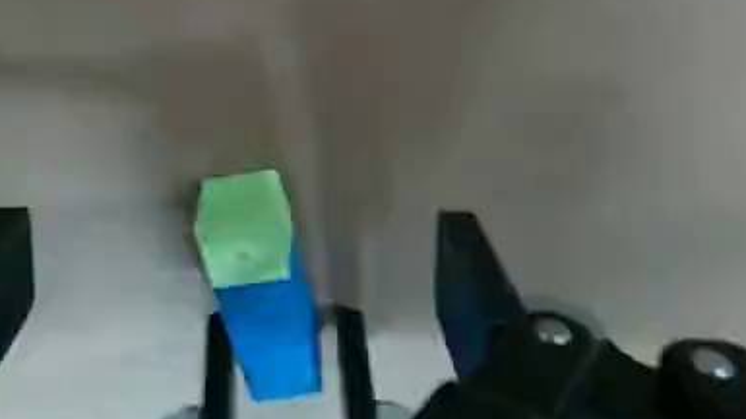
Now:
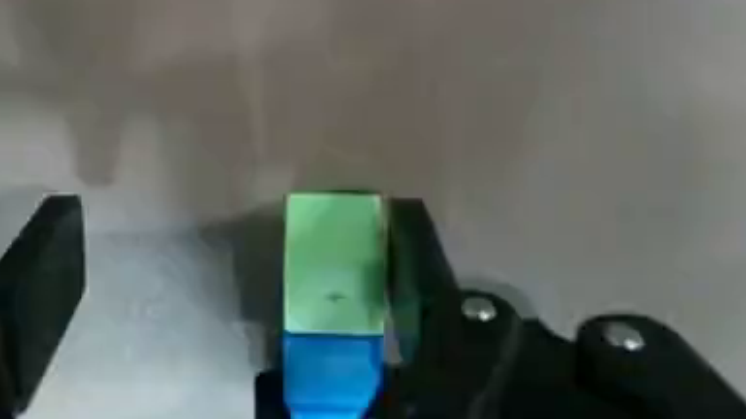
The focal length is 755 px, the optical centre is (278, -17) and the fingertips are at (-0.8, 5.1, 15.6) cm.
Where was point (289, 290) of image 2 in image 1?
[208, 254]
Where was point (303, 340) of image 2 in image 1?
[227, 293]
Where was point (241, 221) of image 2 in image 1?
[188, 189]
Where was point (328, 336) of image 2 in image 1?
[244, 286]
